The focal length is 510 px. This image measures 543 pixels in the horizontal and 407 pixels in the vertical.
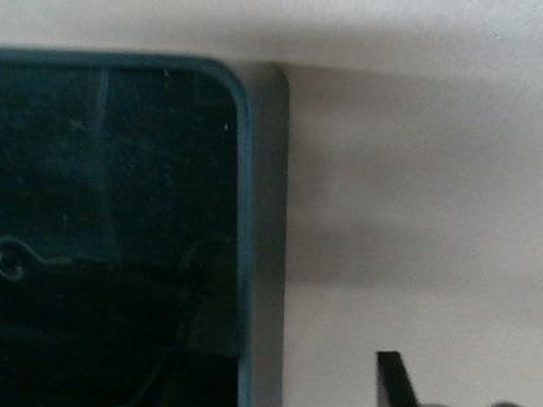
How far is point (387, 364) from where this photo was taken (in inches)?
5.74

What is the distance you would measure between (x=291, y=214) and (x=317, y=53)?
75mm

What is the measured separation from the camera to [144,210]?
235mm

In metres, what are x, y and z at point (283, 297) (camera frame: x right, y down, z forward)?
(0.006, 0.046, 0.250)

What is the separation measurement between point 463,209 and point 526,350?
80 mm

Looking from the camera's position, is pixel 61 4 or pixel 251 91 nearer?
pixel 251 91

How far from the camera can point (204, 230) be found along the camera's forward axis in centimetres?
23.3

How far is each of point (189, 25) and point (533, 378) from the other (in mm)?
232

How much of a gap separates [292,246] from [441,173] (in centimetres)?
7.8

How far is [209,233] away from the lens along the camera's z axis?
0.766ft

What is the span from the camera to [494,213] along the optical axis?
220 mm

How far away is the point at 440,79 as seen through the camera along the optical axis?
0.678ft

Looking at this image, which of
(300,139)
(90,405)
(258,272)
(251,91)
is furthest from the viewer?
(90,405)

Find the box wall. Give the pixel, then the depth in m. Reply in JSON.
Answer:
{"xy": [267, 266], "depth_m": 0.182}

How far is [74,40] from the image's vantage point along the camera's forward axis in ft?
0.778

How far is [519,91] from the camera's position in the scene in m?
0.201

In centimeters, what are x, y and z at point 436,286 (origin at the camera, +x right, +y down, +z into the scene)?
(7.8, 3.9, 23.7)

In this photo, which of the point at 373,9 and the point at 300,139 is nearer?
the point at 373,9
